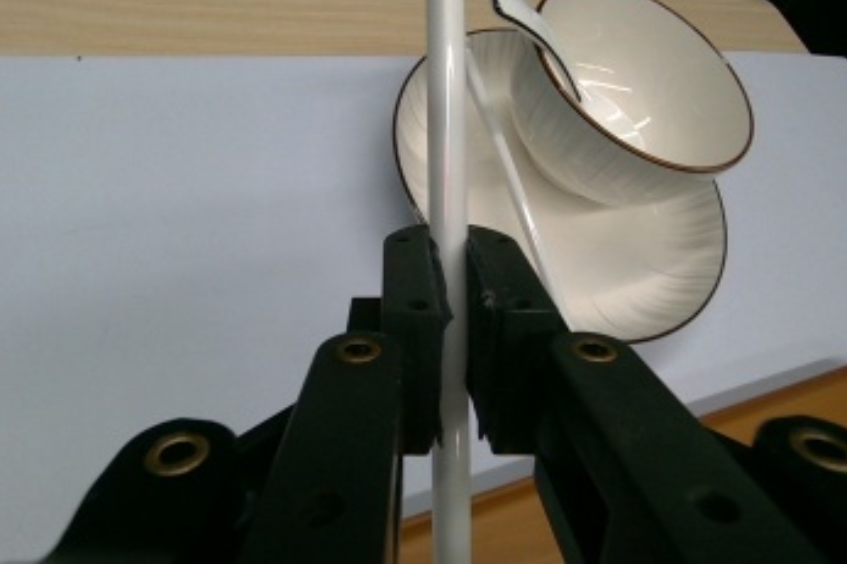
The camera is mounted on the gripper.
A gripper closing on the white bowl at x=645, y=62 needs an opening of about 11 centimetres.
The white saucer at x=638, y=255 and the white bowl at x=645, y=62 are 10 centimetres apart.
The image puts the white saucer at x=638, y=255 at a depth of 27 centimetres.
